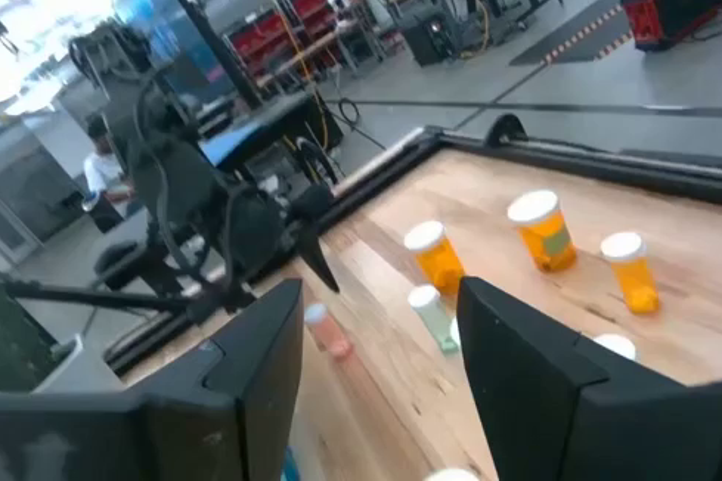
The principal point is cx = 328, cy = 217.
Estimate the offset from the camera to the small vial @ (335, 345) in m, expressed along x right, y down, z forward.
=> (0.003, 0.136, 0.525)
